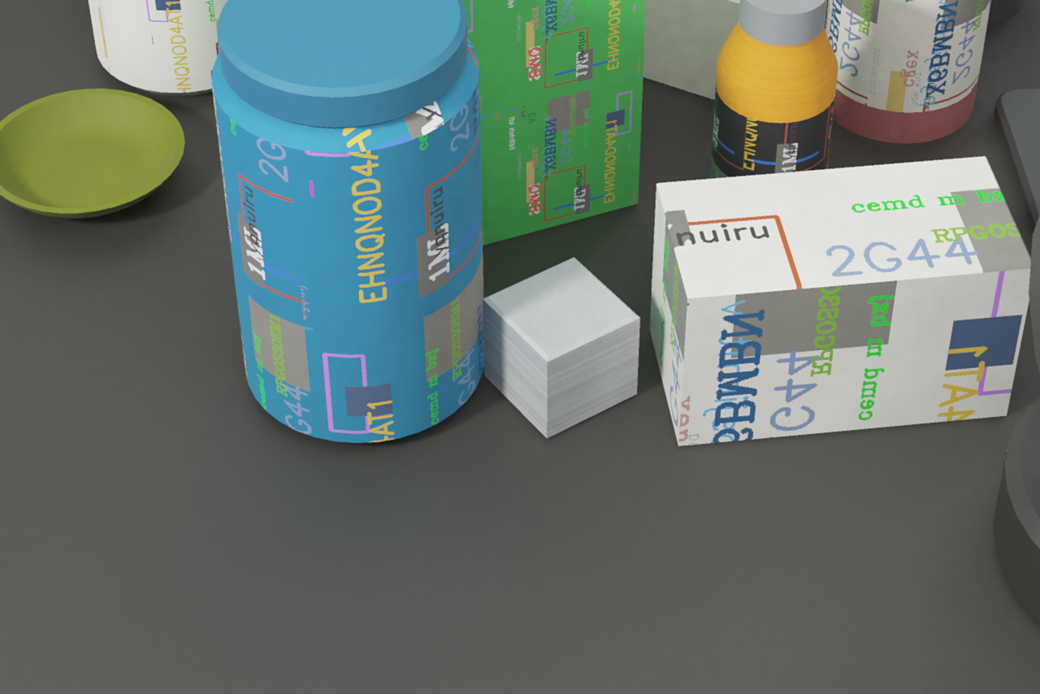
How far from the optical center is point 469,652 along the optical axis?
70.5 centimetres

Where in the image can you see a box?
(836, 299)

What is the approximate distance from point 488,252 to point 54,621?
0.22 m

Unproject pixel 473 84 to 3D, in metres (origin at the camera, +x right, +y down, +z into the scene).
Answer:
(-0.014, -0.081, 0.704)

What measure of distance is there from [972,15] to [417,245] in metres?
0.27

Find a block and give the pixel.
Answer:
(561,346)

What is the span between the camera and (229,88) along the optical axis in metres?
0.70

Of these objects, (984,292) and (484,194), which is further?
(484,194)

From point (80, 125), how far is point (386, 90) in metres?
0.26

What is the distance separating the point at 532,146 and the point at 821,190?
0.379 ft

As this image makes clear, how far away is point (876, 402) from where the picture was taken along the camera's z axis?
0.77m

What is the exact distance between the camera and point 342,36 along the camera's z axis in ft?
2.26

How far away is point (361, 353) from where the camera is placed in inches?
28.96

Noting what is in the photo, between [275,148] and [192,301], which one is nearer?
[275,148]

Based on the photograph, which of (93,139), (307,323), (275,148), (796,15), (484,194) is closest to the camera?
(275,148)

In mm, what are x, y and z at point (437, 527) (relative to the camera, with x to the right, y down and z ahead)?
(-27, 58, 743)

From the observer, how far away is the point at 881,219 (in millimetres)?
751

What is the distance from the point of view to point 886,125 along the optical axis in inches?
34.88

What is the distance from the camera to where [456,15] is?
2.288 ft
